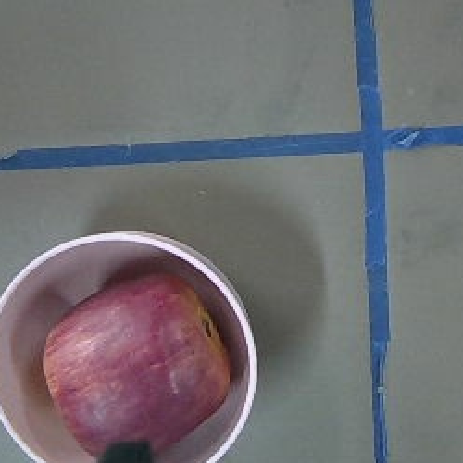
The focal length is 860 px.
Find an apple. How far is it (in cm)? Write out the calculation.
Pixel: (134, 362)
Endpoints: (56, 407), (214, 328)
Span in pixels = √((214 - 56)² + (407 - 328)²) = 177 px
True span ≈ 7.2 cm
Depth = focal length × true span / span in pixels = 860 × 7.2 / 177 = 35.0 cm
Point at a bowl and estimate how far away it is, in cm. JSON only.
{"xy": [80, 265], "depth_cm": 40.2}
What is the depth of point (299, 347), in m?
0.42
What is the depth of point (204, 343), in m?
0.37
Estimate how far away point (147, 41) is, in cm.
40.5
